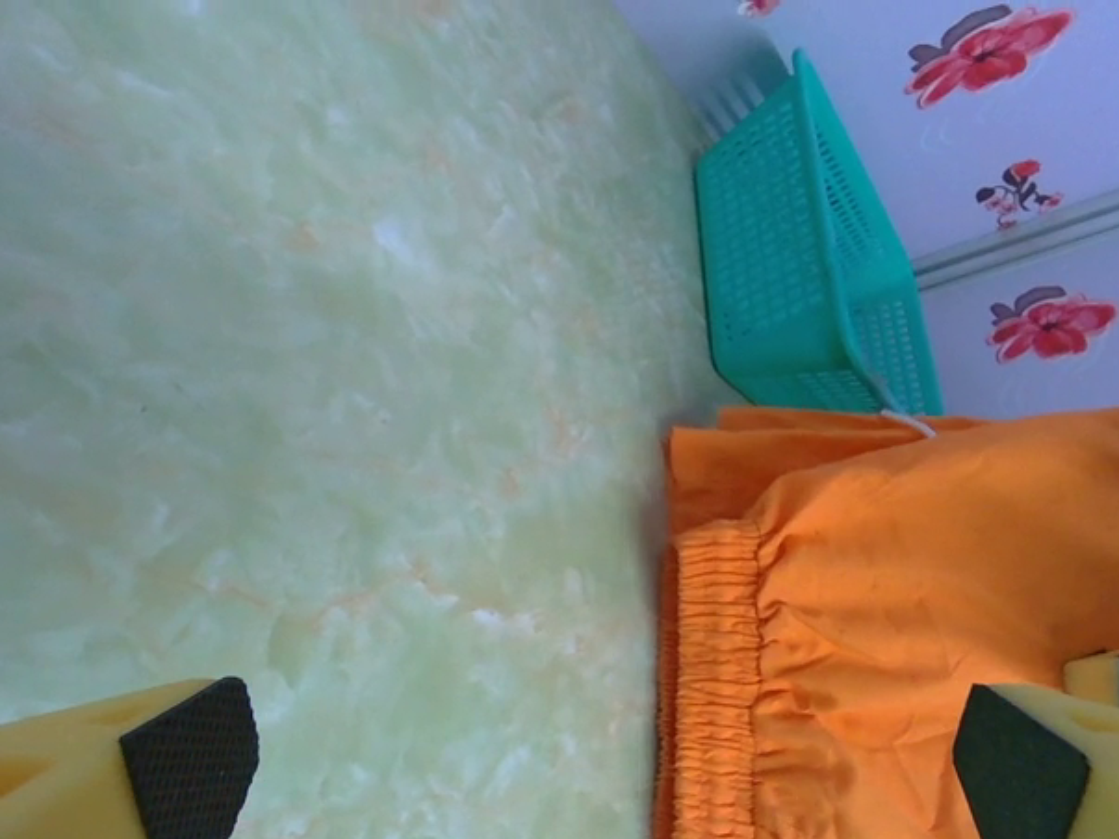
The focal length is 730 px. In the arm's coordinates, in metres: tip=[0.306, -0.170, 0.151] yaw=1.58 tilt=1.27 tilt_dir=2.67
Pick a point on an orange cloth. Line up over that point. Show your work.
Orange cloth: at (863, 567)
Spot straight below the gripper: (104, 734)
Gap right in the image ≈ 0.264 m
Gap up in the image ≈ 0.099 m
Image right, in the arm's axes = (cos(yaw), sin(yaw)) = (cos(1.58), sin(1.58)) = (-0.009, 1.000)
Image up, in the arm's axes = (-sin(yaw), cos(yaw)) = (-1.000, -0.009)
Move = gap right * image right + gap up * image up = 0.264 * (-0.009, 1.000) + 0.099 * (-1.000, -0.009) = (-0.101, 0.263) m
Goal = tip + move = (0.306, -0.170) + (-0.101, 0.263) = (0.205, 0.093) m
Distance to move = sqrt((-0.101)^2 + 0.263^2) = 0.282 m
Lined up to begin with (within 0.02 m)? 0.282 >= 0.02, so no
